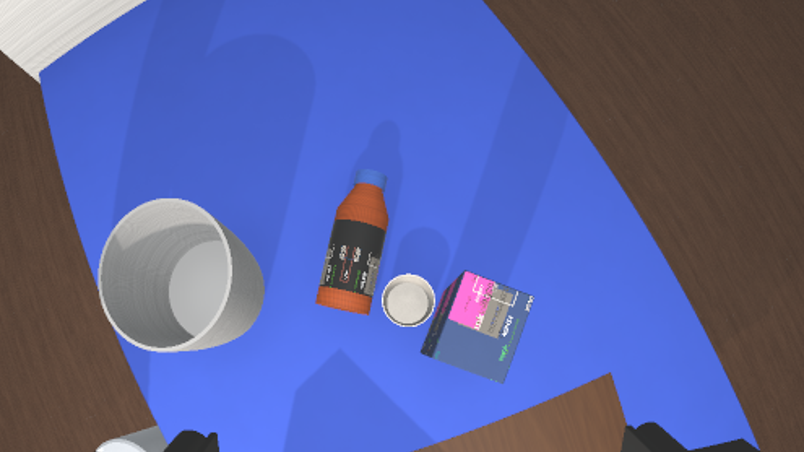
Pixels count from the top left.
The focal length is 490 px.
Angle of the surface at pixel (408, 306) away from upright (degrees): 90 deg
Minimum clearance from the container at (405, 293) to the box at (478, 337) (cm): 0.4 centimeters
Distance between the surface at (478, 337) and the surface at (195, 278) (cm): 29.3 centimeters
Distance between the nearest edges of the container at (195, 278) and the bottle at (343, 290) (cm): 5.2 centimeters
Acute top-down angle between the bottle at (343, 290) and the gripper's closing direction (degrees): 79 deg
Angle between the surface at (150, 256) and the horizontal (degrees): 86 deg
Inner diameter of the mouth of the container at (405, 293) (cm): 4.5 centimeters
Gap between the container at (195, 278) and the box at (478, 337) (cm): 15.0 centimeters
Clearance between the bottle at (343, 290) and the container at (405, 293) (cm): 0.9 centimeters
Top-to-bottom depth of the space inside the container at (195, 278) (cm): 11.7 centimeters
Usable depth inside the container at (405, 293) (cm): 3.0 centimeters
